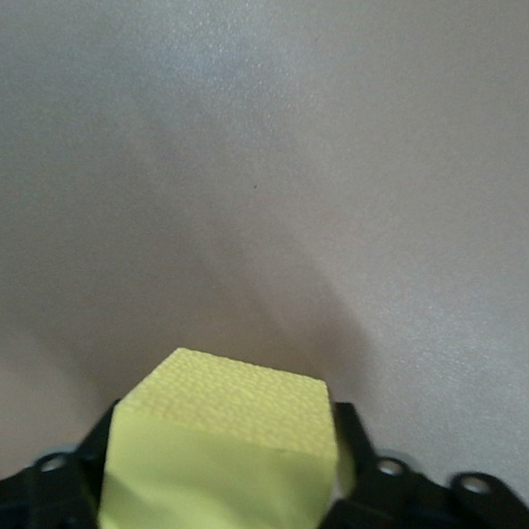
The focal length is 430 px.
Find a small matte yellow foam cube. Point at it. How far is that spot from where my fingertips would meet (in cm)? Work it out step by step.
Where the fingertips would meet: pixel (234, 430), depth ≈ 16.4 cm
Small matte yellow foam cube: pixel (222, 443), depth ≈ 10.8 cm
Forward = object depth − fingertip depth = 10.8 − 16.4 = -5.6 cm
Right of the fingertips ≈ 0.0 cm
Down from the fingertips ≈ -1.8 cm
Distance = √(forward² + right² + down²) = √((-5.6)² + 0.0² + (-1.8)²) = 5.9 cm
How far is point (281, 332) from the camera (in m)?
0.17
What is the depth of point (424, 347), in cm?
16.0
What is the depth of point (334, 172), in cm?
15.7
